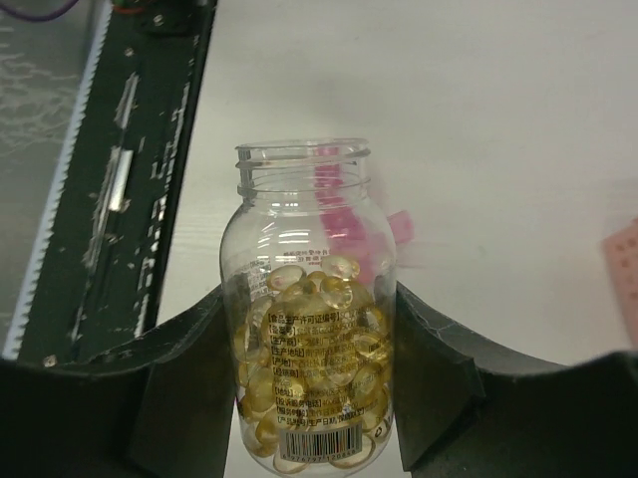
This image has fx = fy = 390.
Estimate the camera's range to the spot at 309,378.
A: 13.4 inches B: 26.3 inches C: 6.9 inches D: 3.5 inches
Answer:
D
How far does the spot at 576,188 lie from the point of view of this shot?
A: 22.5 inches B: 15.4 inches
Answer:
B
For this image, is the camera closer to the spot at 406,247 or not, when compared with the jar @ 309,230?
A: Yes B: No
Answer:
B
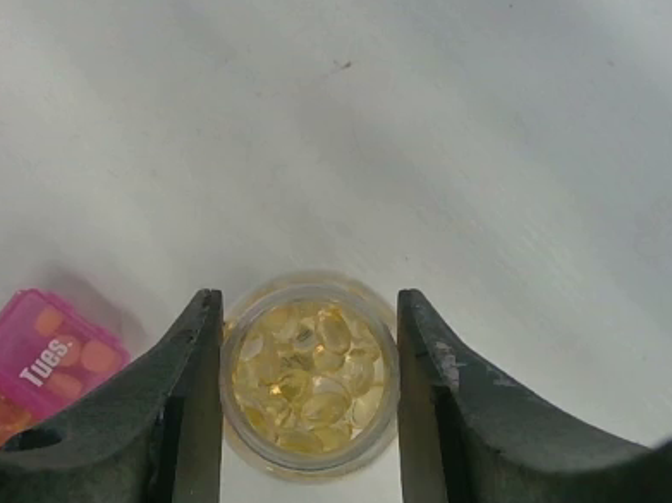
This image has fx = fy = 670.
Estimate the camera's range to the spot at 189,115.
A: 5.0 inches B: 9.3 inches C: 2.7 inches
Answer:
B
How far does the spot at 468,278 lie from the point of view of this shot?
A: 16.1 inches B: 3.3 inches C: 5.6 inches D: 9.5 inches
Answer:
D
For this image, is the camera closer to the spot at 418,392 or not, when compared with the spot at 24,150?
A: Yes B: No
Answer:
A
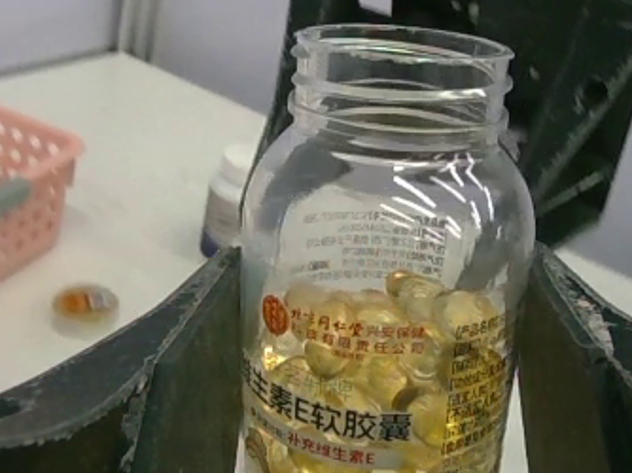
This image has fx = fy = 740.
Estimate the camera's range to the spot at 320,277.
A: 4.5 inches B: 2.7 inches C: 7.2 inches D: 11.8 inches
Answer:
A
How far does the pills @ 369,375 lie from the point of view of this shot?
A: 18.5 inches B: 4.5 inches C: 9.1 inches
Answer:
B
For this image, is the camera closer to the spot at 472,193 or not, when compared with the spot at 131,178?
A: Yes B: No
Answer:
A
